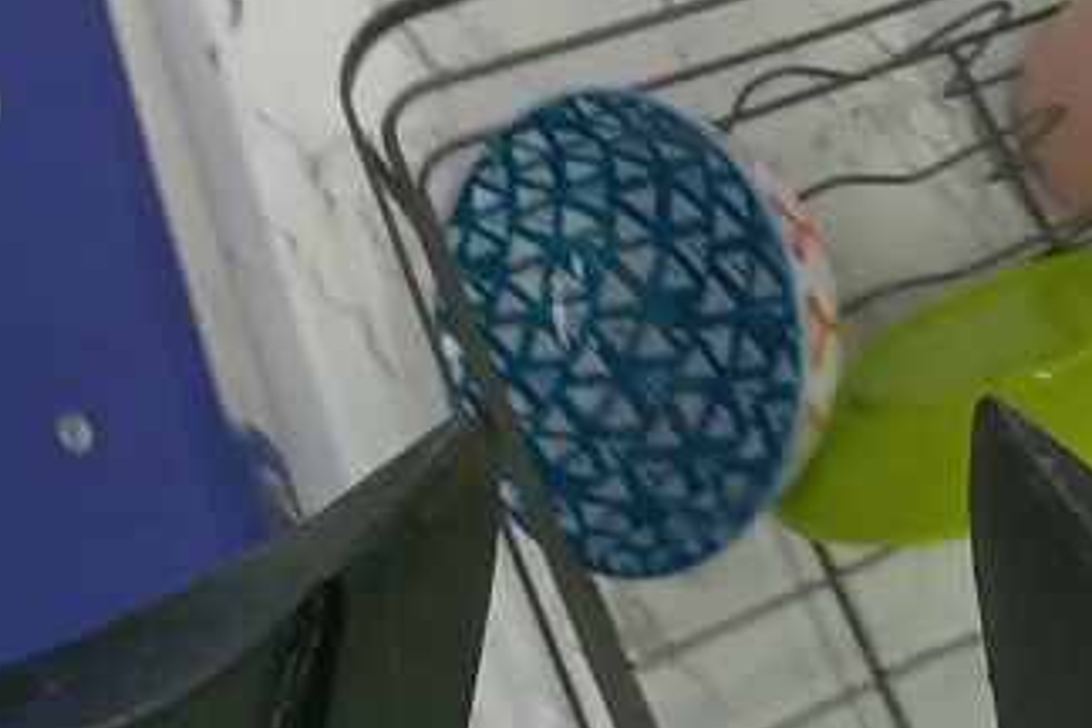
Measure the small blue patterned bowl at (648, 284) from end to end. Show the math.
Actual size ≈ 11.0 cm
Edge pixels: (574, 95), (746, 527)
Size in pixels = √((746 - 574)² + (527 - 95)²) = 465 px
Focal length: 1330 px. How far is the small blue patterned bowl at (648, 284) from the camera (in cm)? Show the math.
Distance from the camera = focal length · actual size / size in pixels = 1330 · 11.0 / 465 = 31.5 cm
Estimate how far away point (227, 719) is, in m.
0.073
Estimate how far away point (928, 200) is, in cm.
42.9
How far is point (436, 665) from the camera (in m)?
0.119
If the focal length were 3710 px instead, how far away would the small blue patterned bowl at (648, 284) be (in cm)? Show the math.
Distance from the camera = focal length · actual size / size in pixels = 3710 · 11.0 / 465 = 87.8 cm
